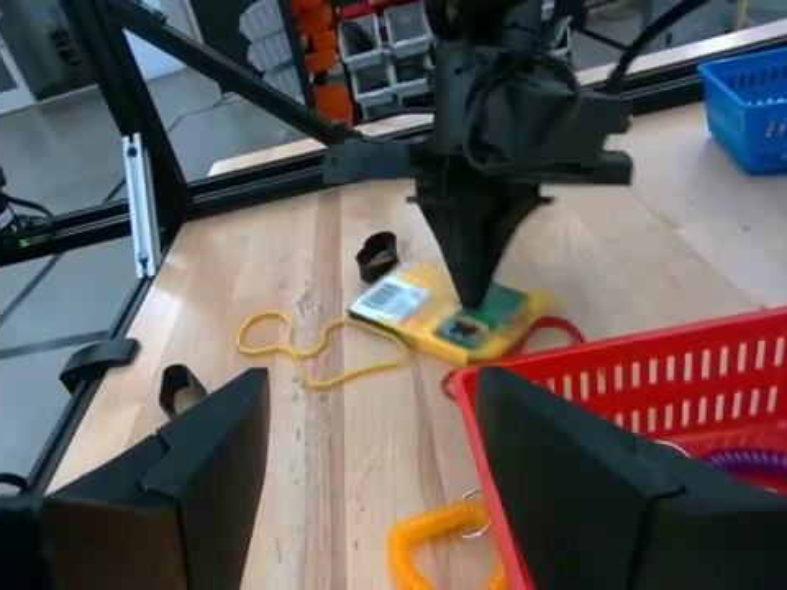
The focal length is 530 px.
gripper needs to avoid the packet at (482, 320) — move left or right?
left

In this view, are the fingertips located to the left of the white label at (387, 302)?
yes

